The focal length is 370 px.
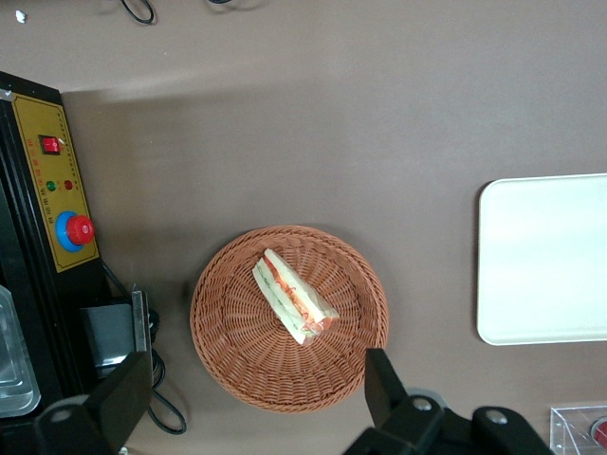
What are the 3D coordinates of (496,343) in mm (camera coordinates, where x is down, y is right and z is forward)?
(179, 307, 590)

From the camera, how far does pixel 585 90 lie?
529 millimetres

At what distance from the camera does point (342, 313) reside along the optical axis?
1.895 feet

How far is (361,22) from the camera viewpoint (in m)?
0.522

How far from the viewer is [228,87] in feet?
1.775

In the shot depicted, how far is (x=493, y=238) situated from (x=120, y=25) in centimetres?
64.0

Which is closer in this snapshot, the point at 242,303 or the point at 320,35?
the point at 320,35

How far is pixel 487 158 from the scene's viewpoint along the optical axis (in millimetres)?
549

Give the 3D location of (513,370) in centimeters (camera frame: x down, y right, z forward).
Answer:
(22.7, 34.2, 60.3)

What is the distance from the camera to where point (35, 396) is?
0.471 meters

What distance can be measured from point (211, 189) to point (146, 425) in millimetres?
429

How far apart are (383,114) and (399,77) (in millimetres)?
56

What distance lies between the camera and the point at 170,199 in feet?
1.871

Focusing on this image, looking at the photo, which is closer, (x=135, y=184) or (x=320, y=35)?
(x=320, y=35)

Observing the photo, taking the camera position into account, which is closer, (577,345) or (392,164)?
(392,164)

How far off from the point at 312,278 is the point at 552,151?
406mm

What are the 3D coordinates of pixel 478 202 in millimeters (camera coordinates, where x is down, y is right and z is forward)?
(-46, 263, 559)

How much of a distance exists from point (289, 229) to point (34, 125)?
35.7 centimetres

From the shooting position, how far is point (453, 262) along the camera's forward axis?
576 mm

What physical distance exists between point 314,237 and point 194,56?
0.317 metres

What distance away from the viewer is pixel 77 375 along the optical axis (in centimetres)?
49.0
